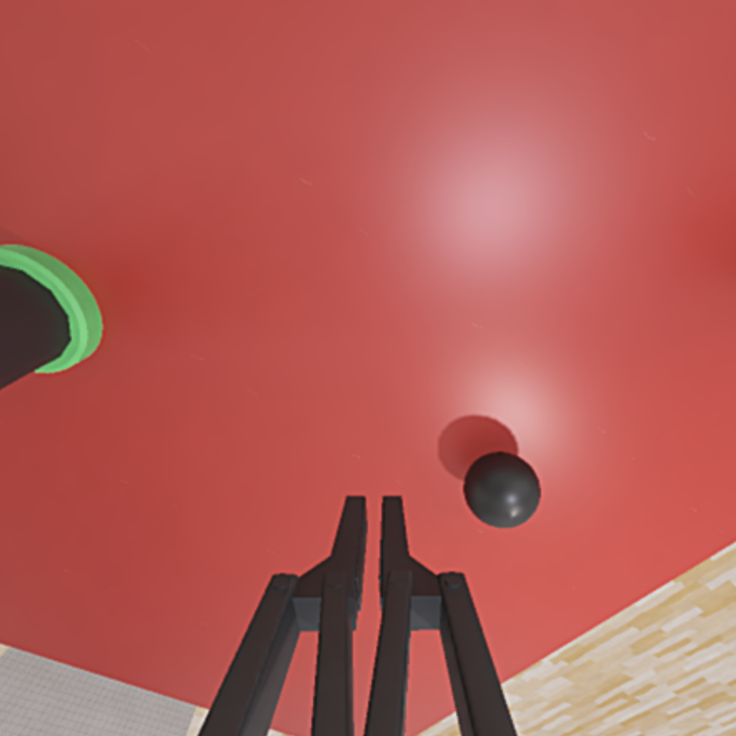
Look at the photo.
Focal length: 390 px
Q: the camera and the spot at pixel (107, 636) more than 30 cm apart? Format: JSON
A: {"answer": true}
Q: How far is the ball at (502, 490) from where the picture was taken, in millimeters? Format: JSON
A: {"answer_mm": 297}
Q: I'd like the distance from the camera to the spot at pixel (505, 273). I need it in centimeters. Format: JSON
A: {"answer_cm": 29.0}
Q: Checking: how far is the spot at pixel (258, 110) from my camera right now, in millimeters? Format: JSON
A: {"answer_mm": 261}
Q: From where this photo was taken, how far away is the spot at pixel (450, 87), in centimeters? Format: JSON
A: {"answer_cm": 25.0}
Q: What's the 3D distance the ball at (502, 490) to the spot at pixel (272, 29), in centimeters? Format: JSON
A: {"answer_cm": 33.6}
